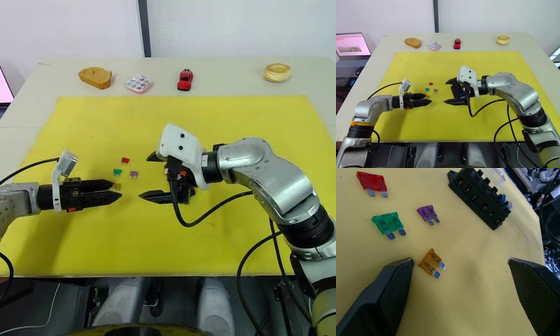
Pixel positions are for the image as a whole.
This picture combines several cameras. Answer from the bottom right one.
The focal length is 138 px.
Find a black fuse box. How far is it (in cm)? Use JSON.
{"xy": [479, 197], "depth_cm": 19.4}
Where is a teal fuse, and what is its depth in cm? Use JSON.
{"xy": [503, 197], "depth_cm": 20.3}
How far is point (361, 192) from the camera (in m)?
0.10
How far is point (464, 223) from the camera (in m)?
0.17
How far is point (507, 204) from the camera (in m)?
0.21
